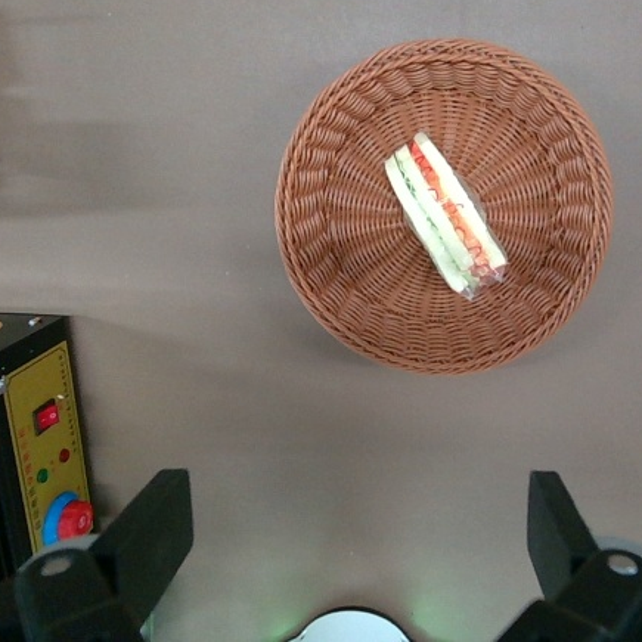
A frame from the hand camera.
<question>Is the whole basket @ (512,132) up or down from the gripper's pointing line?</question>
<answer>up</answer>
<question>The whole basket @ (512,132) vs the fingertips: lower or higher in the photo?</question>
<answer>higher</answer>
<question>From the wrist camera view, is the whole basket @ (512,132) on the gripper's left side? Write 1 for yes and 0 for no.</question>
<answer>0</answer>
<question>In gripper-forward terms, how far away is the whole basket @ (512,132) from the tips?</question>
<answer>37.7 cm</answer>
